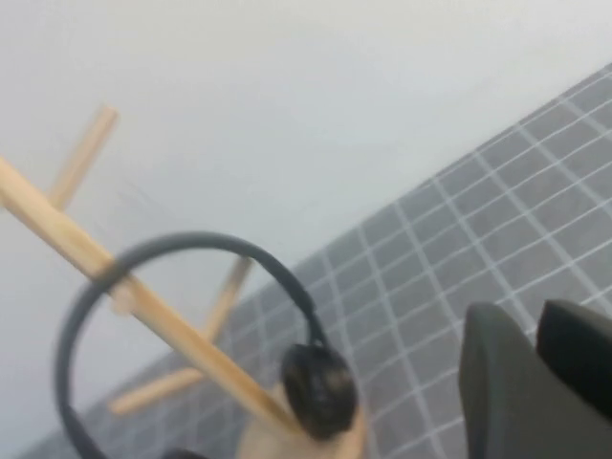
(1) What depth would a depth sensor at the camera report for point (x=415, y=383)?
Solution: 44.6 cm
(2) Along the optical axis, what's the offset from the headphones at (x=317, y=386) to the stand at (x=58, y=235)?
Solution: -7.2 cm
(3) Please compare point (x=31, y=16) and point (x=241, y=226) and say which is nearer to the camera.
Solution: Point (x=31, y=16)
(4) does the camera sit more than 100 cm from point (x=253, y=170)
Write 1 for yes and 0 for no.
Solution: 0
